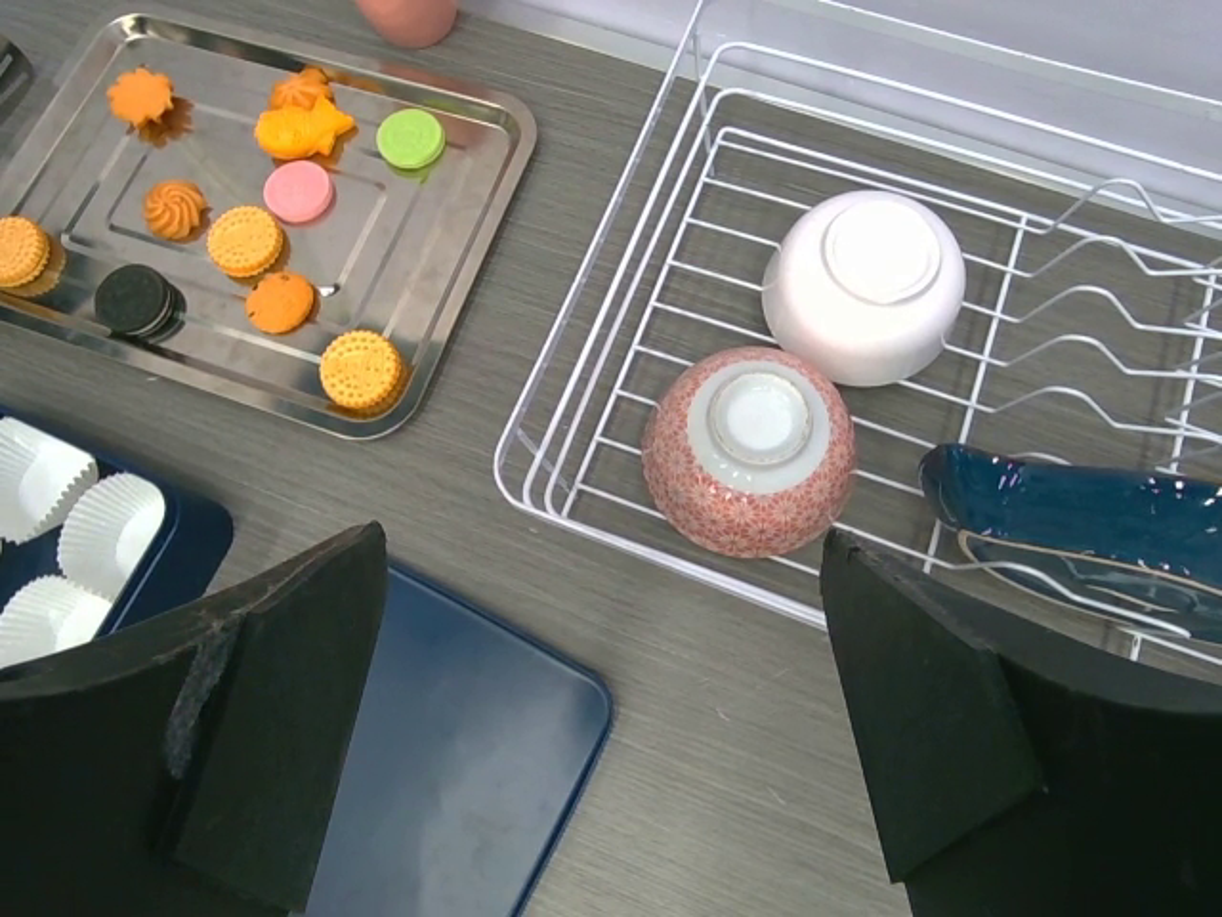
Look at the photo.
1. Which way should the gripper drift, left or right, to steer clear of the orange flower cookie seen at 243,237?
Right
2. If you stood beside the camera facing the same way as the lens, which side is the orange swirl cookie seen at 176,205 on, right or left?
Left
